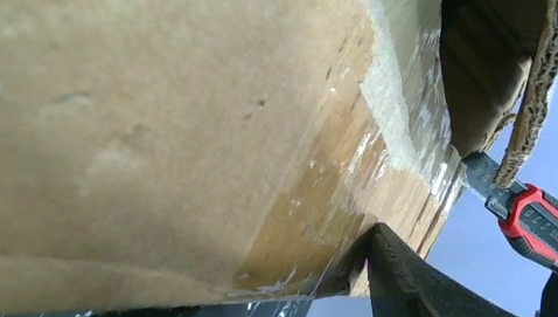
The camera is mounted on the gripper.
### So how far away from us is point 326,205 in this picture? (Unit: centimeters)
10.6

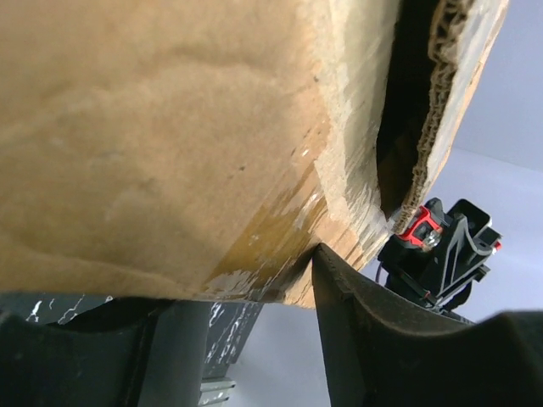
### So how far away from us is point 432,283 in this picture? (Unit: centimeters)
33.2

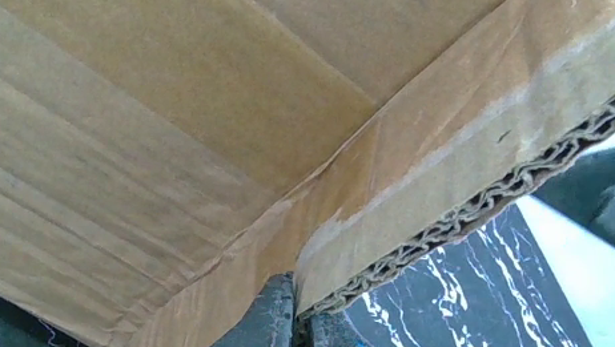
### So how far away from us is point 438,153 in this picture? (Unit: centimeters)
12.5

